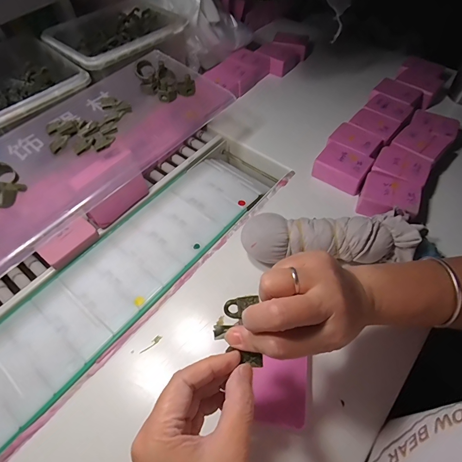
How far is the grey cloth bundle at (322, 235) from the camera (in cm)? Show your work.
Endpoints: (240, 237), (425, 235)
True span ≈ 22.8 cm
Apparent span = sqrt((425 - 240)^2 + (237 - 235)^2) = 185 px
Focal length ≈ 320 px
Distance = focal length * true span / apparent span = 320 * 22.8 / 185 = 39.4 cm
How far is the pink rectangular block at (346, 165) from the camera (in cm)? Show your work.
Endpoints: (317, 156), (364, 179)
True span ≈ 7.8 cm
Apparent span = sqrt((364 - 317)^2 + (179 - 156)^2) = 52 px
Distance = focal length * true span / apparent span = 320 * 7.8 / 52 = 48.0 cm
